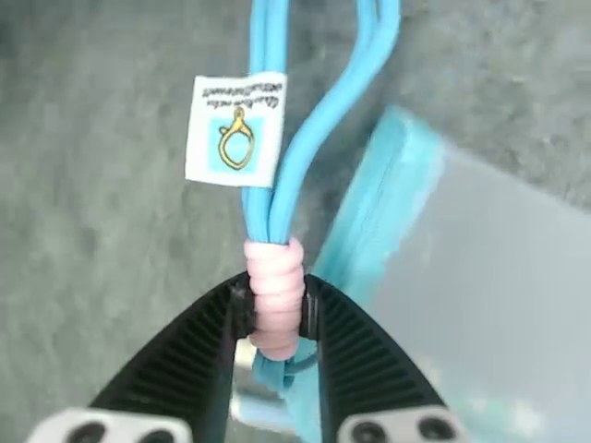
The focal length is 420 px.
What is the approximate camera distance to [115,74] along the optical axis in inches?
5.68

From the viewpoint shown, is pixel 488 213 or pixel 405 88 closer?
pixel 405 88

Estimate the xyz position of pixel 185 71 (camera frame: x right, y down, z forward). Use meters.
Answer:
(-0.042, -0.053, 0.147)

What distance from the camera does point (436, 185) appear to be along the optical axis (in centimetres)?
17.7

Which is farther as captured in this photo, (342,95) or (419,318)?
(419,318)

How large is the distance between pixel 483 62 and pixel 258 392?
178mm

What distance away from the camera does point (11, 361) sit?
0.587 feet

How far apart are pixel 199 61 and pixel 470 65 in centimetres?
10.2

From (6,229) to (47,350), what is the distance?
0.057 m

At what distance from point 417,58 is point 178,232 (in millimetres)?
115

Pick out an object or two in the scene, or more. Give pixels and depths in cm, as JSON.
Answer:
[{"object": "pouch", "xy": [480, 278], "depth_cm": 19.4}, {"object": "white tag", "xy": [235, 129], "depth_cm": 11.2}, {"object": "pink bead", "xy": [274, 299], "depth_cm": 11.8}]

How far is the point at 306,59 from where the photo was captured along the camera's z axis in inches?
5.97

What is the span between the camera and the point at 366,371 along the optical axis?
8.9 centimetres

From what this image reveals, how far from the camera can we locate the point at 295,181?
11.3cm

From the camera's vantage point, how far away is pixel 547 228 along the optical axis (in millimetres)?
194

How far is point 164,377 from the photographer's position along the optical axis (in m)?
0.084

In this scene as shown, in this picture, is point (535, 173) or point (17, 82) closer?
point (17, 82)

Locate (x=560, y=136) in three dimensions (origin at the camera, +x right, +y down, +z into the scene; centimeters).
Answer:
(10.9, -3.7, 17.9)
